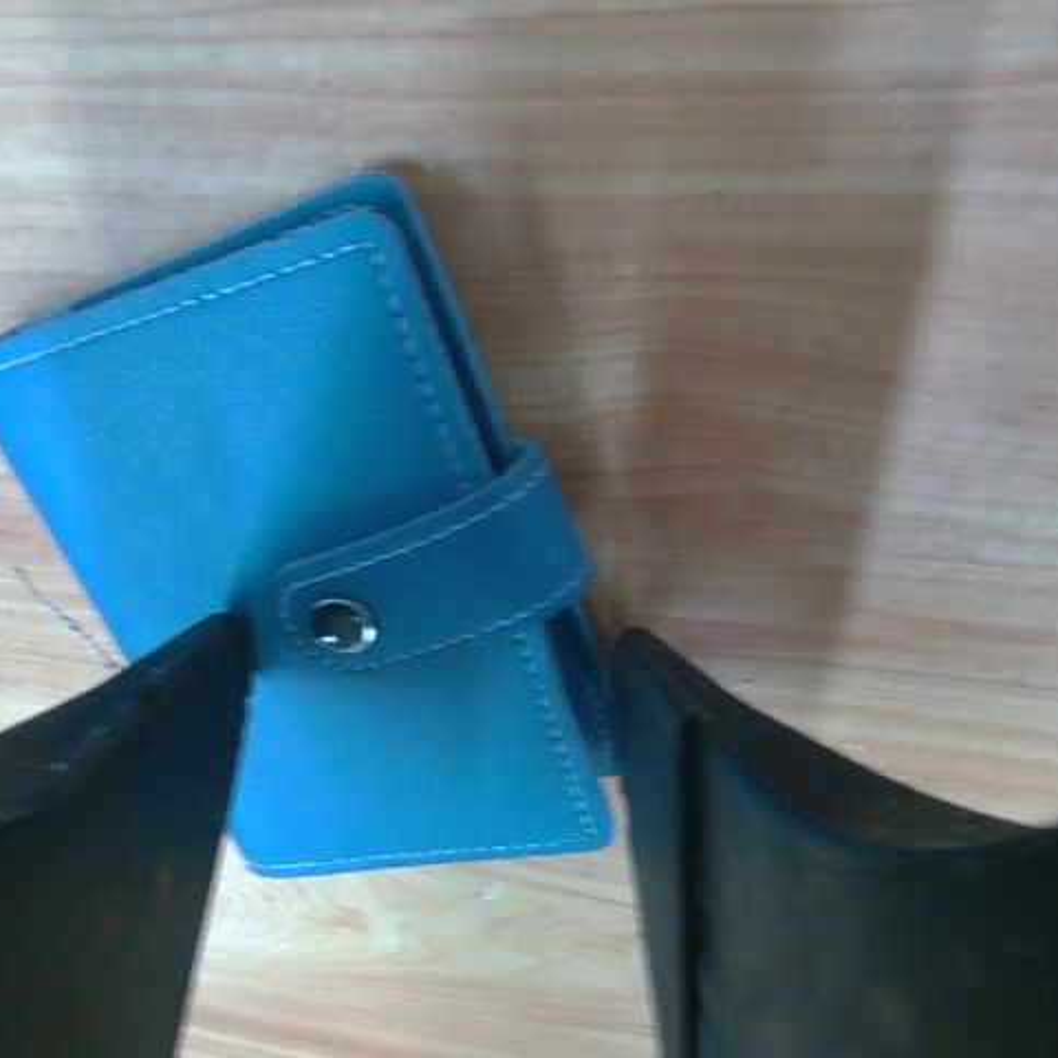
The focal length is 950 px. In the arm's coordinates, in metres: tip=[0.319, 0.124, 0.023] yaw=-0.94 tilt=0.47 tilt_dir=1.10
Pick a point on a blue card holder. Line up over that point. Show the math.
Blue card holder: pixel (270, 461)
Going straight down, the gripper lands at: (426, 638)
Offset right in the picture ≈ -0.019 m
Offset up in the picture ≈ 0.031 m
Picture right, in the arm's axes = (cos(yaw), sin(yaw)) = (cos(-0.94), sin(-0.94)) = (0.590, -0.808)
Picture up, in the arm's axes = (-sin(yaw), cos(yaw)) = (0.808, 0.590)
Move = offset right × picture right + offset up × picture up = -0.019 × (0.590, -0.808) + 0.031 × (0.808, 0.590) = (0.014, 0.034) m
Goal = tip + move = (0.319, 0.124) + (0.014, 0.034) = (0.333, 0.158) m
Length of the move = √(0.014² + 0.034²) = 0.037 m
Lined up before the move (within 0.02 m)? 0.037 ≥ 0.02, so no
